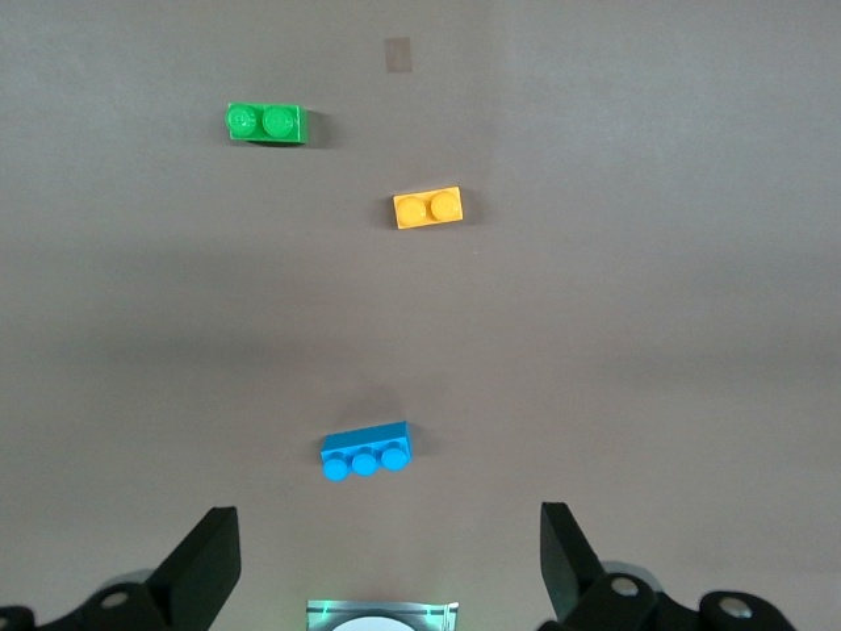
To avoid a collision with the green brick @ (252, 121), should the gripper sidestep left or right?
right
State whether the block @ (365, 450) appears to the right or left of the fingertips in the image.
left
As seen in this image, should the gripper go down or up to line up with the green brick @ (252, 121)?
up
